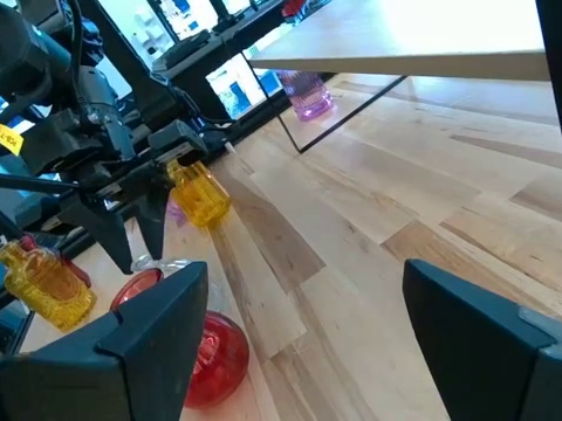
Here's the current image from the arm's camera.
### Would the fingertips overshoot the red vase near (221, 363) if the gripper advanced 0.2 meters?
yes

### With the red vase near (221, 363) held still, would the gripper need to move right to line up with it?
no

